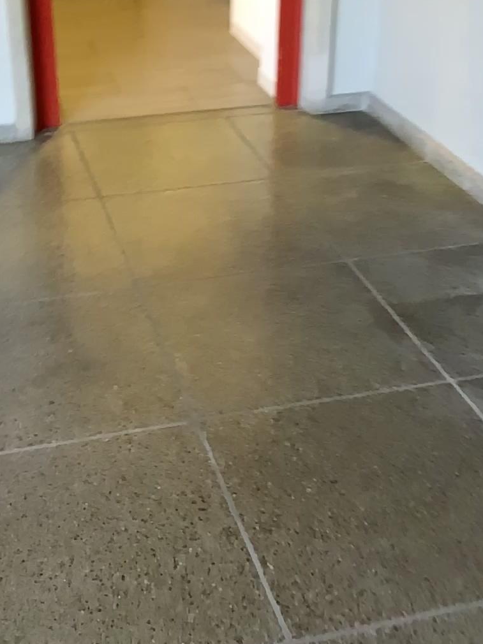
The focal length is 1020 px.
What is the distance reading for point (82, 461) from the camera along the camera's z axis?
2.36m

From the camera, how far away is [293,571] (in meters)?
2.08

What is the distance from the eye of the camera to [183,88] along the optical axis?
465 centimetres

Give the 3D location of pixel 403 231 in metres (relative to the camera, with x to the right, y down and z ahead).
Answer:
(0.54, -0.30, 3.41)

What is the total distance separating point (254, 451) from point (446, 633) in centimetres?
63

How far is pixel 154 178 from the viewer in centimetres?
377

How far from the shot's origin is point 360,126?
4.28 m

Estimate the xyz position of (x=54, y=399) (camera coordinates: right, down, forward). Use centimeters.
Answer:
(-47, 19, 256)

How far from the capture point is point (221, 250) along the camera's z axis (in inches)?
129

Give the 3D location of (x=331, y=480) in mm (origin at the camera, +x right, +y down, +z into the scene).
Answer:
(199, 350, 2322)

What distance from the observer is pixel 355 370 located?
2697mm

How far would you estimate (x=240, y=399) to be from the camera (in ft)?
8.47

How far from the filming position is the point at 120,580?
2051 millimetres
